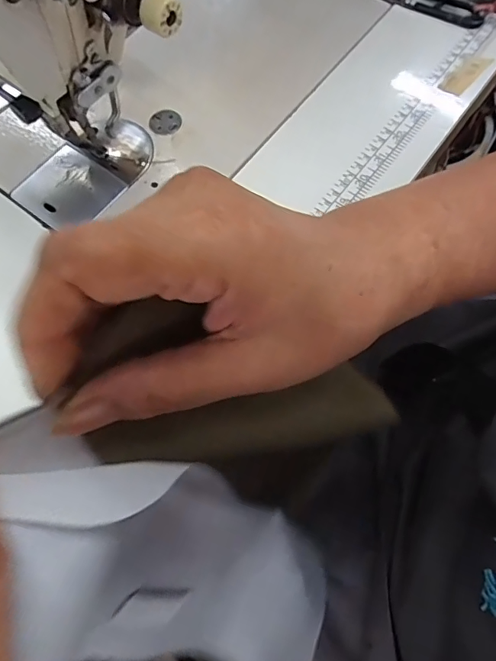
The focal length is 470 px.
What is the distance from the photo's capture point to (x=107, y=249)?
11.9 centimetres

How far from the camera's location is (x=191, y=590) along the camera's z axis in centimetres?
24.9

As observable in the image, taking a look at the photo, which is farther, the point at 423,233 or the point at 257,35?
the point at 257,35

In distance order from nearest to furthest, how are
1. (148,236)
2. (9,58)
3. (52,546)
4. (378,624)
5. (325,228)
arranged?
(148,236)
(52,546)
(325,228)
(9,58)
(378,624)

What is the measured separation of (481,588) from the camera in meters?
0.226

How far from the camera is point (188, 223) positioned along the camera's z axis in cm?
12.6

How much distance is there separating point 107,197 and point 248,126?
0.408ft

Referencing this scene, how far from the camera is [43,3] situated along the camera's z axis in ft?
0.667

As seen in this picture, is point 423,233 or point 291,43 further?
point 291,43

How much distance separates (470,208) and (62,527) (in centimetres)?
19.4

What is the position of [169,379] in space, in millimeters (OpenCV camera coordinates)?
(-23, 14, 151)

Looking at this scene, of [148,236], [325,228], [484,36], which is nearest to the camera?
[148,236]

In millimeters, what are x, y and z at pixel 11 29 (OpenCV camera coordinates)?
(-101, -131, 202)

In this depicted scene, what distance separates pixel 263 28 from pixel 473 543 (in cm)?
40.6

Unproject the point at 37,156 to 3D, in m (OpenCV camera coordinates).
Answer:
(-0.154, -0.131, 0.354)

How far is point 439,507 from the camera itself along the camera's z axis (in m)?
0.299

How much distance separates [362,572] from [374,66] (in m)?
0.404

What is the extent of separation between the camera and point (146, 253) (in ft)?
0.399

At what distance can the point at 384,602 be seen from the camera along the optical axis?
0.326m

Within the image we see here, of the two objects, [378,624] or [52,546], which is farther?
[378,624]

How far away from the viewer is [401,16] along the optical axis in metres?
0.377

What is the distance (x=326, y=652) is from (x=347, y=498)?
0.101m

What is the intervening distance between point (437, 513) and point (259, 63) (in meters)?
0.365
